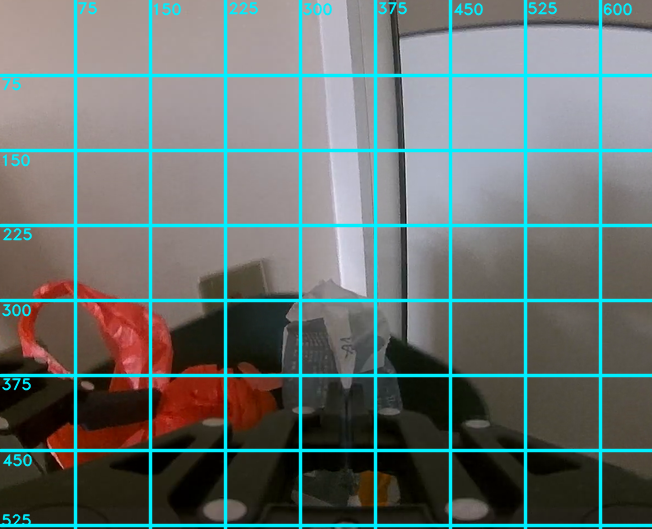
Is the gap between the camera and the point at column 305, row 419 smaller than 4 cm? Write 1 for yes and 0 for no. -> 0
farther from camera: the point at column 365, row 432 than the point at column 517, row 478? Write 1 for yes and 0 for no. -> 1
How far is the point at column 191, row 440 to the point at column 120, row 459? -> 1.8 cm
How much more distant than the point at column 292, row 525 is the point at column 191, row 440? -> 3.1 cm
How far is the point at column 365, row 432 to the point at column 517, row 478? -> 4.5 cm
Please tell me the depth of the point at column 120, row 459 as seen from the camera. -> 6.9 cm
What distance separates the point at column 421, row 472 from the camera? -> 6.6 cm
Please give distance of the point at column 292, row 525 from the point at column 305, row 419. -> 4.6 cm
